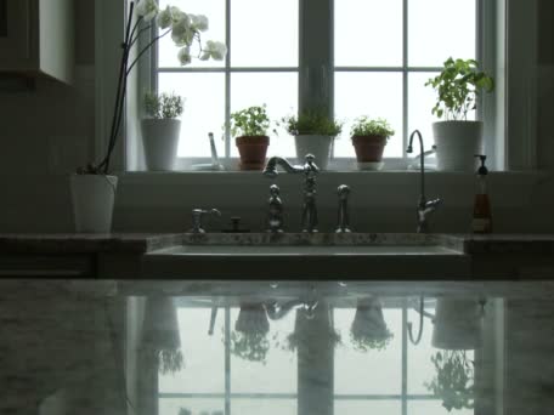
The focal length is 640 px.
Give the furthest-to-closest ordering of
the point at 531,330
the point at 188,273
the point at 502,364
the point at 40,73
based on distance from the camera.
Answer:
1. the point at 40,73
2. the point at 188,273
3. the point at 531,330
4. the point at 502,364

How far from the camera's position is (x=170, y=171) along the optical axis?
7.80ft

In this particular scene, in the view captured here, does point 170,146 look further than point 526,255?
Yes

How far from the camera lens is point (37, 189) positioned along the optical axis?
240 cm

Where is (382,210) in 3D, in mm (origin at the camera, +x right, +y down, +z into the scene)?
(385, 11, 2314)

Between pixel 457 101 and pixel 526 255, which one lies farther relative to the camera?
pixel 457 101

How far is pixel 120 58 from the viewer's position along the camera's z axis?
7.80ft

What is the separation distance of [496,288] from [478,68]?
2.00m

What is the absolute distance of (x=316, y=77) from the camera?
8.15 ft

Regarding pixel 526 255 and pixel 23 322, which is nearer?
pixel 23 322

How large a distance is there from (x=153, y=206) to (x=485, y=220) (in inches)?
46.5

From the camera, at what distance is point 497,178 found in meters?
2.25

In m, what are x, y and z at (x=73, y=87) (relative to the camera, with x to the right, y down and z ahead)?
(-0.75, -0.44, 2.38)

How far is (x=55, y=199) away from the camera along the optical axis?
2.40 metres

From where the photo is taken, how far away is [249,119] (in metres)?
2.45

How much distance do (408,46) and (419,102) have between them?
22 centimetres

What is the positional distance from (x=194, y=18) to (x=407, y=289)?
1799 millimetres

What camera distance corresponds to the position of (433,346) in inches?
15.6

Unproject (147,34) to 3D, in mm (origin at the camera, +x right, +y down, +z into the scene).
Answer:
(-517, -693, 2574)

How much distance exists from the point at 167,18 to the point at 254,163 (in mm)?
602

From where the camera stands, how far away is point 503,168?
2322 mm

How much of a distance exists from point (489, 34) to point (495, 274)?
120 centimetres

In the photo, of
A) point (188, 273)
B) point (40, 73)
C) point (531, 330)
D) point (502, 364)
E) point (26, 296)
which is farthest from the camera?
point (40, 73)
